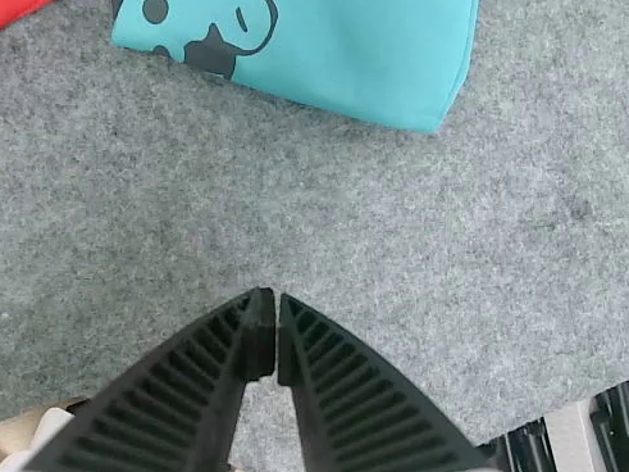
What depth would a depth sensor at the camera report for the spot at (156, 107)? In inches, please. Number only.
9.7
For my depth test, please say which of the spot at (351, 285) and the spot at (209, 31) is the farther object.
spot at (351, 285)
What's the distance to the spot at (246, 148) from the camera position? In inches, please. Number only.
10.2
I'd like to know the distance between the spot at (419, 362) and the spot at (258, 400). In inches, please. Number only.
3.2
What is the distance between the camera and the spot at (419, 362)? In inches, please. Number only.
11.5
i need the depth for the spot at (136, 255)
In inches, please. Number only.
9.8
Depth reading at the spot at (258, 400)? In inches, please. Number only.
10.6
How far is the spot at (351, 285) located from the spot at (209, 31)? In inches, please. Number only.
5.2
